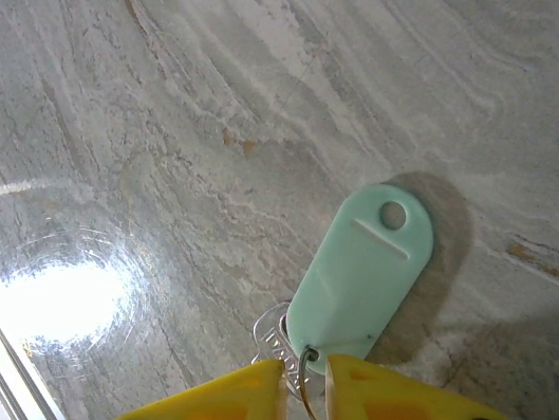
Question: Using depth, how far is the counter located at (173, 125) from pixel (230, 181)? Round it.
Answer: 0.03 m

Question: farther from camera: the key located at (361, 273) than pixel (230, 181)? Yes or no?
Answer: No

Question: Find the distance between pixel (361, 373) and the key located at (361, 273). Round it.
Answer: 0.02 m

